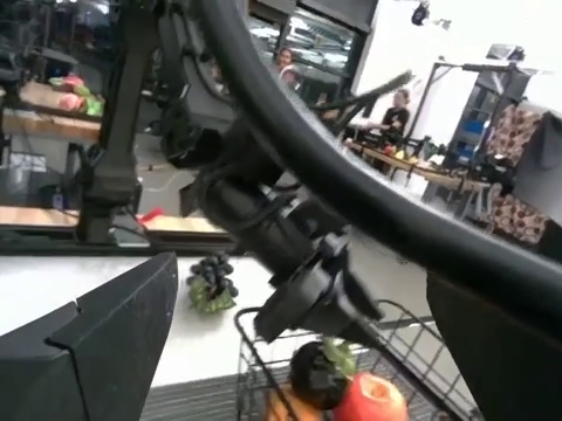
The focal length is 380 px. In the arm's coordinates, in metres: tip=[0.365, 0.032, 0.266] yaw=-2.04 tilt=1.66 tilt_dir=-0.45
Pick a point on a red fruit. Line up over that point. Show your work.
Red fruit: at (374, 402)
Where the gripper would land: below the image
Error right in the image: about 0.149 m
Error up in the image: about 0.207 m
Image right, in the arm's axes = (cos(yaw), sin(yaw)) = (cos(-2.04), sin(-2.04)) = (-0.452, -0.892)
Image up, in the arm's axes = (-sin(yaw), cos(yaw)) = (0.892, -0.452)
Move = error right * image right + error up * image up = 0.149 * (-0.452, -0.892) + 0.207 * (0.892, -0.452) = (0.117, -0.226) m
Target = tip + move = (0.365, 0.032) + (0.117, -0.226) = (0.482, -0.194) m
Length of the move = sqrt(0.117^2 + (-0.226)^2) = 0.254 m
Lined up before moving (within 0.02 m)? 0.254 >= 0.02, so no
